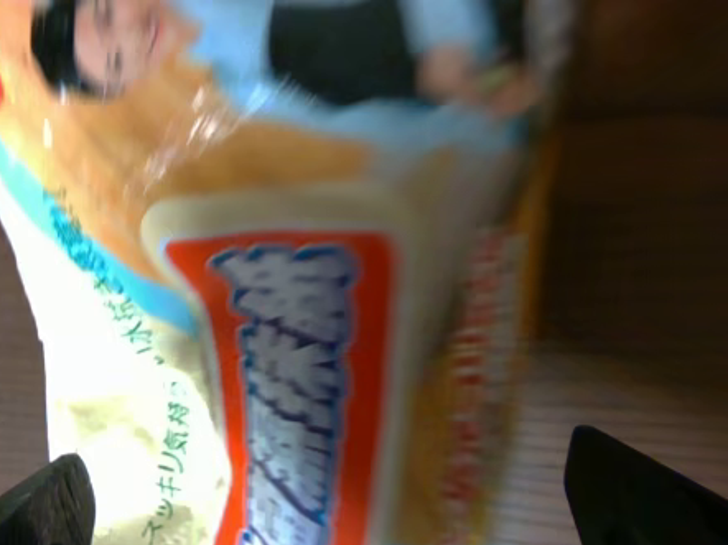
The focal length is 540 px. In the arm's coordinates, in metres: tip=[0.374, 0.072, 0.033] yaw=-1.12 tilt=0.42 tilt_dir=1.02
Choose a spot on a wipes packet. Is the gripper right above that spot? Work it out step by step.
Wipes packet: at (254, 157)
Spot straight below the gripper: (311, 489)
Offset right in the image ≈ -0.006 m
Offset up in the image ≈ 0.056 m
Image right, in the arm's axes = (cos(yaw), sin(yaw)) = (cos(-1.12), sin(-1.12)) = (0.436, -0.900)
Image up, in the arm's axes = (-sin(yaw), cos(yaw)) = (0.900, 0.436)
Move = offset right × image right + offset up × image up = -0.006 × (0.436, -0.900) + 0.056 × (0.900, 0.436) = (0.048, 0.030) m
Goal = tip + move = (0.374, 0.072) + (0.048, 0.030) = (0.422, 0.102) m
Length of the move = √(0.048² + 0.030²) = 0.057 m
Lined up (within 0.02 m)? 0.057 ≥ 0.02, so no
